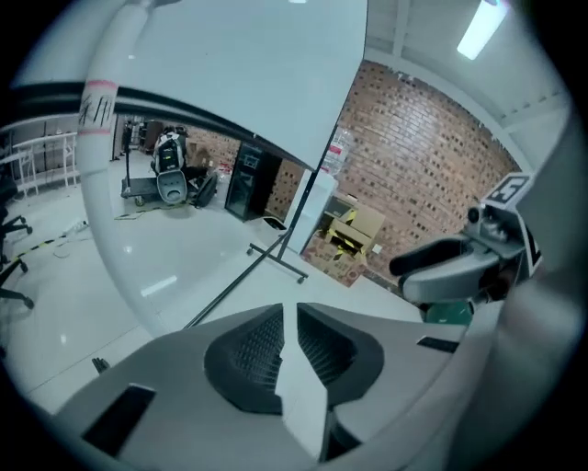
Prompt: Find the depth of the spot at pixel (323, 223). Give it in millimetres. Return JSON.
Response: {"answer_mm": 1362}

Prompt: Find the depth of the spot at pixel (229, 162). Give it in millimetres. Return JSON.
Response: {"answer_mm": 1980}

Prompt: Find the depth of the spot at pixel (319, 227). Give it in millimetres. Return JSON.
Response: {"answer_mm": 1412}

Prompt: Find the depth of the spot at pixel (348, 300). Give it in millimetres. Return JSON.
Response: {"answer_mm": 1114}

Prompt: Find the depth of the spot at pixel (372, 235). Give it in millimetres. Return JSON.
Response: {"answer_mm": 1139}

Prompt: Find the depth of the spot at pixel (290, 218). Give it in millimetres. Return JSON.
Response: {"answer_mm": 1384}

